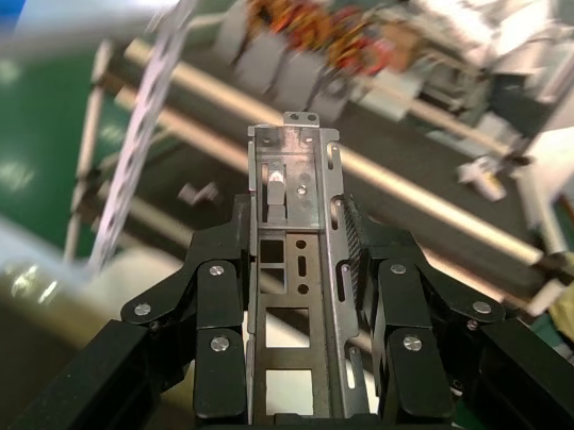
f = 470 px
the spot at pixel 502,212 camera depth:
47in
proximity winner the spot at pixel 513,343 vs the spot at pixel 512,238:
The spot at pixel 513,343
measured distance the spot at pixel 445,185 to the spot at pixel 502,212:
6in
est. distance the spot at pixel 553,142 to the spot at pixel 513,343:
83in
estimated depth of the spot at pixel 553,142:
75in
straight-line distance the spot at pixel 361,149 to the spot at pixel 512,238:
16in
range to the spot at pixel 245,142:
40in
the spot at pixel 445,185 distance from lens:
48in
